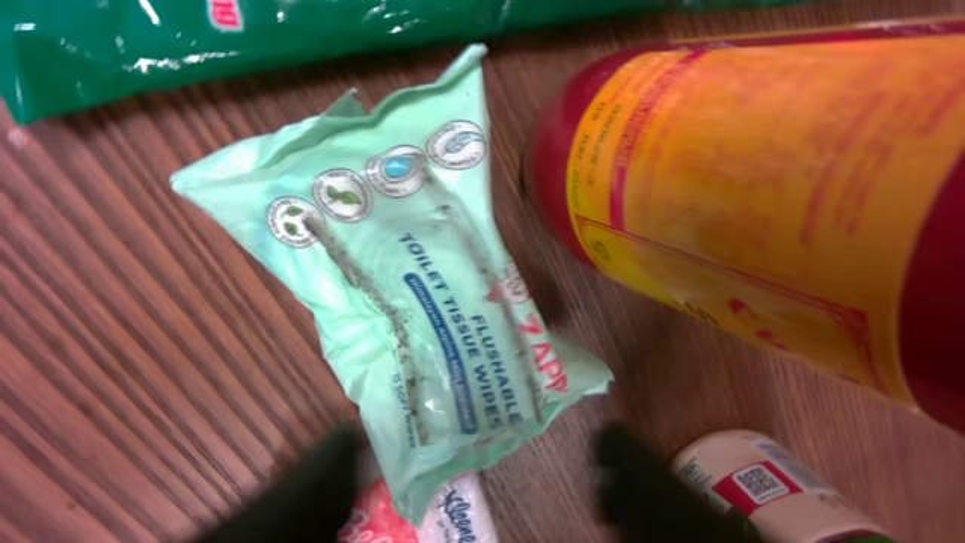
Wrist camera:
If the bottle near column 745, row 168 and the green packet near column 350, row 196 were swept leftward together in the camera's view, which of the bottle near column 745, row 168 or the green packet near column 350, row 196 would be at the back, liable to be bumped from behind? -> the bottle
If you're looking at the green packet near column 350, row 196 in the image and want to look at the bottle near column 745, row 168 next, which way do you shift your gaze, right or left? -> right
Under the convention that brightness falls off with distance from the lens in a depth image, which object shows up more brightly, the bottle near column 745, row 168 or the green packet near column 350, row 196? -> the bottle
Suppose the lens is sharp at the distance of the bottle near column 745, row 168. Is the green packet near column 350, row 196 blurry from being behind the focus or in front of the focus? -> behind the focus
